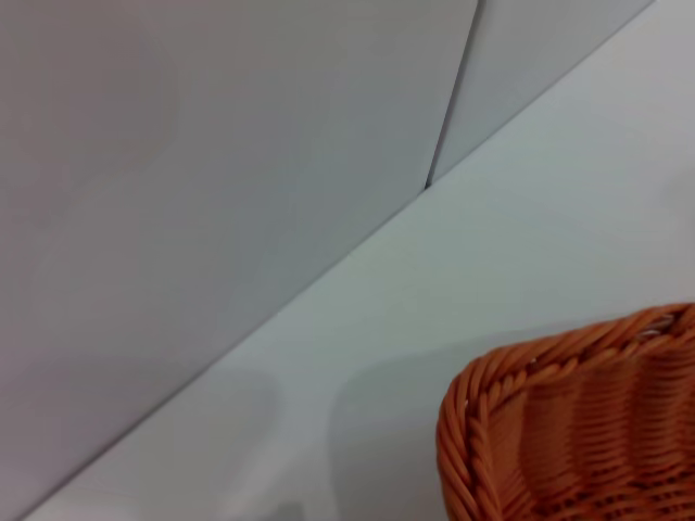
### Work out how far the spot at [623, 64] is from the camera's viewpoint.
45.7 centimetres.

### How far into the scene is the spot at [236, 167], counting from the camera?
20.6 centimetres.

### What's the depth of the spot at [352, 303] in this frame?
33.2 centimetres.

